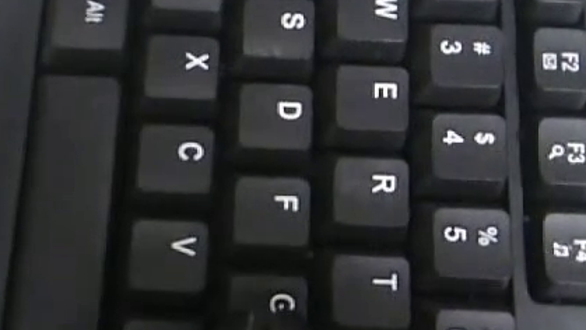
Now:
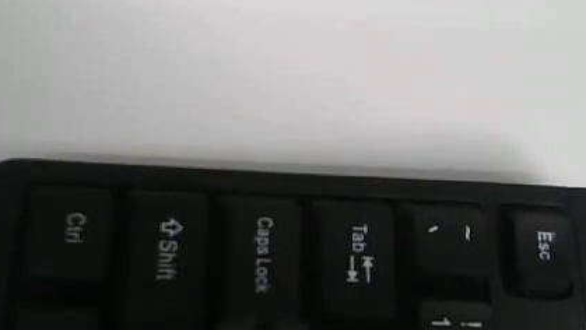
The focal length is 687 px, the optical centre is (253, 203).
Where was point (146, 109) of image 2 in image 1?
out of view
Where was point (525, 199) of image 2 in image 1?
out of view
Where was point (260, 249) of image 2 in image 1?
out of view
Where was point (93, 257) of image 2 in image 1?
out of view
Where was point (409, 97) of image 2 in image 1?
out of view
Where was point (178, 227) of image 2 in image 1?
out of view
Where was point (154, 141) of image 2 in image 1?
out of view
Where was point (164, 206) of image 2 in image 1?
out of view
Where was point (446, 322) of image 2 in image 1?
out of view
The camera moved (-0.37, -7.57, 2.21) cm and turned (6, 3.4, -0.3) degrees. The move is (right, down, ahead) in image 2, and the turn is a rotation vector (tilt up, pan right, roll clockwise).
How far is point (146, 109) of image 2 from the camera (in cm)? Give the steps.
Same point in image 1: out of view, so can't triangulate
Depth ≈ 16.5 cm
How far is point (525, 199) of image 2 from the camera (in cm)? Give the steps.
Same point in image 1: out of view, so can't triangulate
Depth ≈ 14.7 cm
